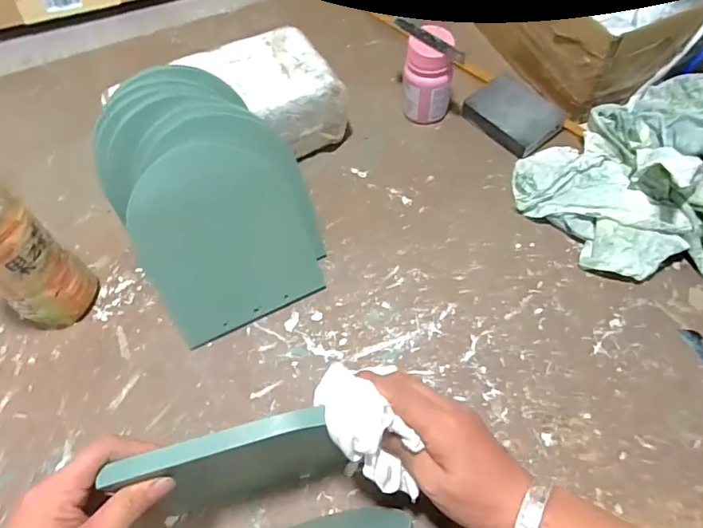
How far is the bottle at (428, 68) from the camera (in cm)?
58.8
